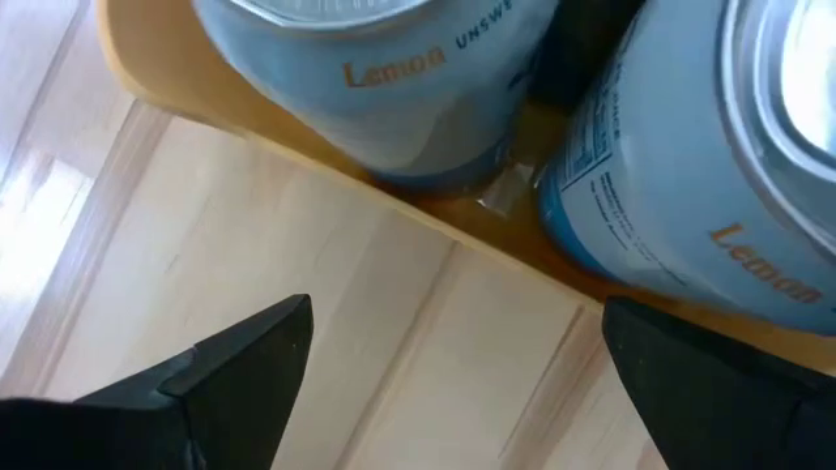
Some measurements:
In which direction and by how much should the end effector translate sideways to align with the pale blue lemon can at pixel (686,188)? Right 0.030 metres.
